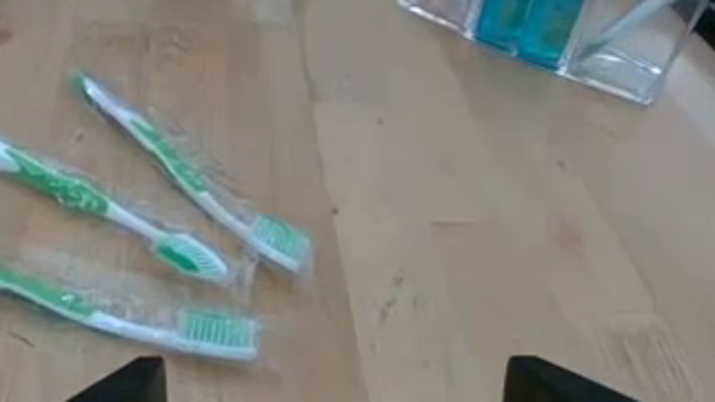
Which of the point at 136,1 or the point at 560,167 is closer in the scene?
the point at 560,167

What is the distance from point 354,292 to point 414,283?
28 millimetres

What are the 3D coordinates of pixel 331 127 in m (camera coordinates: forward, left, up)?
(0.394, 0.015, 0.039)

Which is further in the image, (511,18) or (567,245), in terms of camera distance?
(511,18)

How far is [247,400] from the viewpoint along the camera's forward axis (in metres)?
0.252

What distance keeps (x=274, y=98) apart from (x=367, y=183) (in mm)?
83

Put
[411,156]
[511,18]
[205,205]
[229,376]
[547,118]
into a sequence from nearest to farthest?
[229,376] < [205,205] < [411,156] < [547,118] < [511,18]

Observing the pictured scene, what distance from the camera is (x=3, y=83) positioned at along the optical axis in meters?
0.371

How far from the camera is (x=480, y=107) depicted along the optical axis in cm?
43.7

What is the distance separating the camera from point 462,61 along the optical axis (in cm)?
47.5

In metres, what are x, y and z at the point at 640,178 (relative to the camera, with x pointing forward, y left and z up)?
(0.409, -0.150, 0.011)

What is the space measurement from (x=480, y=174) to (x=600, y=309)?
96mm

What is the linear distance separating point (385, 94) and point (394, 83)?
0.014m

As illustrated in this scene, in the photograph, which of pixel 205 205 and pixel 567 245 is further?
pixel 567 245

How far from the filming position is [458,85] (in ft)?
1.477

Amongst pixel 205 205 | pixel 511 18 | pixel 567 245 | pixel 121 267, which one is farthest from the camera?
pixel 511 18

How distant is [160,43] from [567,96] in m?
0.249

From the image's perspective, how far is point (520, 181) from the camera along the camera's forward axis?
1.270ft

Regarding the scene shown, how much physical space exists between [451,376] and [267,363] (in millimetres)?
72

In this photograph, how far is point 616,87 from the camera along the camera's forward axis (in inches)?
18.70

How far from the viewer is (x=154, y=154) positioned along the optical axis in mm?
342

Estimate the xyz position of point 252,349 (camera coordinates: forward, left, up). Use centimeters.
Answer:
(26.7, 4.0, -5.7)

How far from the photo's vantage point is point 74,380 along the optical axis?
24.3cm
